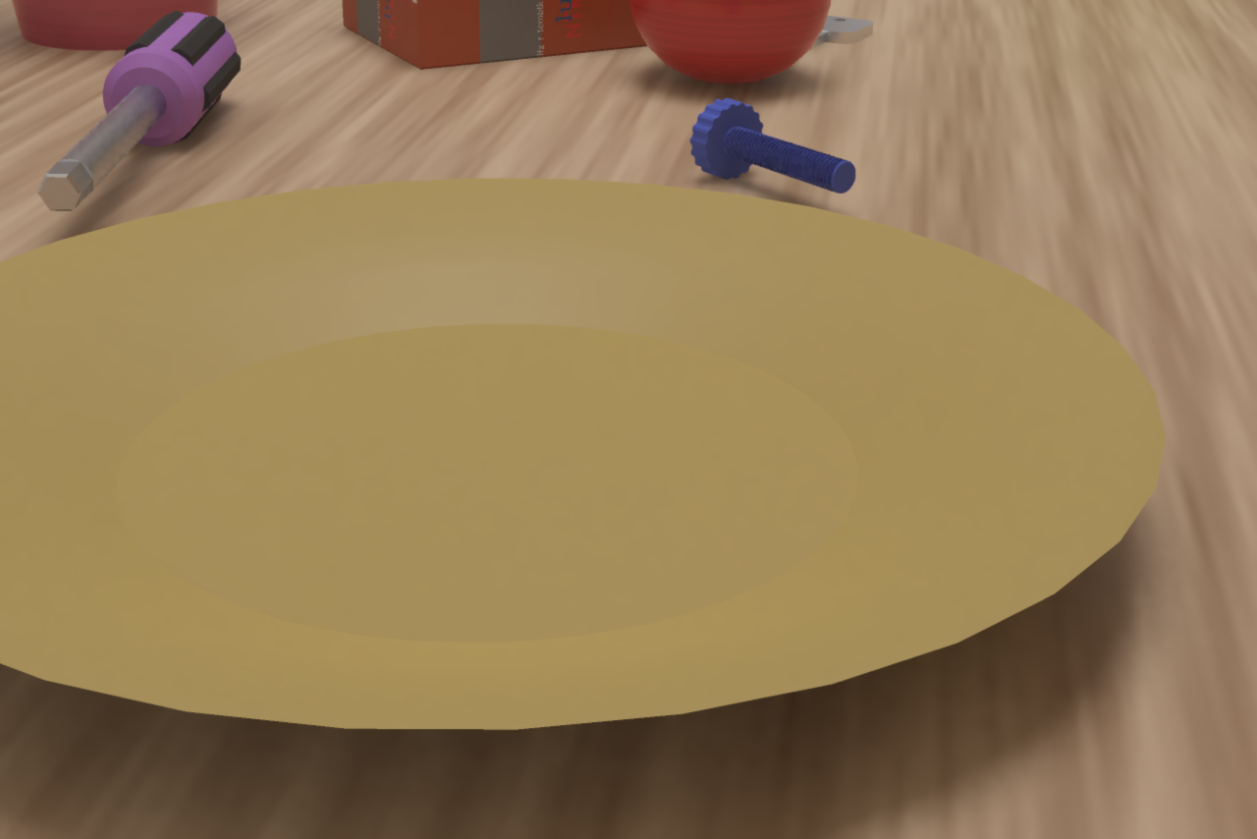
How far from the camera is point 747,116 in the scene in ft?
1.465

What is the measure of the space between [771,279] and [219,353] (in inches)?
4.10

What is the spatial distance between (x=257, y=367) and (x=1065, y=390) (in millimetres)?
141

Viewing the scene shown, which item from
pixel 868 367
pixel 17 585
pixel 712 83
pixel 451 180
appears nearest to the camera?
pixel 17 585

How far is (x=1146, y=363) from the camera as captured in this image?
0.342m

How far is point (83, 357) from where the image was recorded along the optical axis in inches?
12.22

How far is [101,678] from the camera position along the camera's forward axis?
200 mm

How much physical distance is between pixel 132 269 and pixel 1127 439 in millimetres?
183

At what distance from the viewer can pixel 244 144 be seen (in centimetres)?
47.4

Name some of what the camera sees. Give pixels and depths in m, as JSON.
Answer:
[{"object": "screwdriver", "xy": [148, 101], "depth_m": 0.449}, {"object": "bolt", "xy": [744, 144], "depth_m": 0.439}]

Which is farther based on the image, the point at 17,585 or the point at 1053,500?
the point at 1053,500

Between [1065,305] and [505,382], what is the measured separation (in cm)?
9.9

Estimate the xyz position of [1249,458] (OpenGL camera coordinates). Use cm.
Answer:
(10.4, -0.7, -30.3)

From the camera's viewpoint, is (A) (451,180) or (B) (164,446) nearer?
(B) (164,446)

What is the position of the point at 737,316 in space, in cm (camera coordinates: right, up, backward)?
(2.1, 1.9, -34.0)

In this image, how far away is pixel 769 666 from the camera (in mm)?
208

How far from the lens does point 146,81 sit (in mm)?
458

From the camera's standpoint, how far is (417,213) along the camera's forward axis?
1.206 feet
